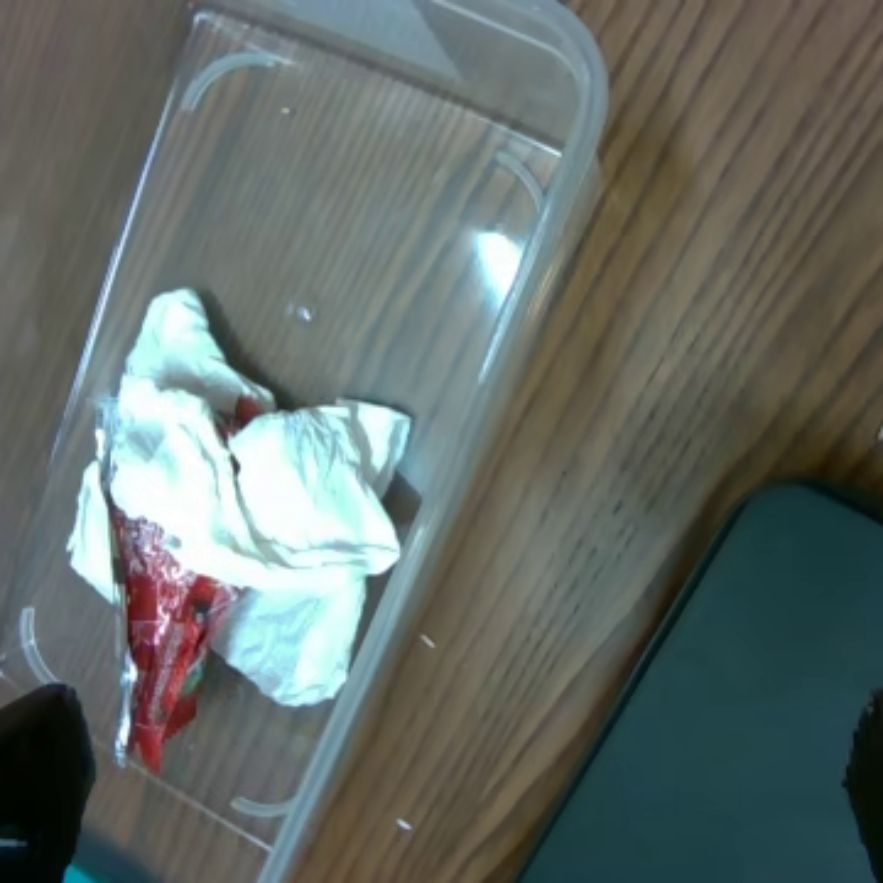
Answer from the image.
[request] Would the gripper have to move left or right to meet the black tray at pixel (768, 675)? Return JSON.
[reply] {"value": "right"}
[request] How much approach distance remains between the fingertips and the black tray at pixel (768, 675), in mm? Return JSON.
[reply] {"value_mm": 132}
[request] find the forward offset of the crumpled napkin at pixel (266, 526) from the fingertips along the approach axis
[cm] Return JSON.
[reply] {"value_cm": 15.5}
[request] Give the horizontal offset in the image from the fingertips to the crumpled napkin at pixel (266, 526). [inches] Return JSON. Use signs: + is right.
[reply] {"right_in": -2.6}
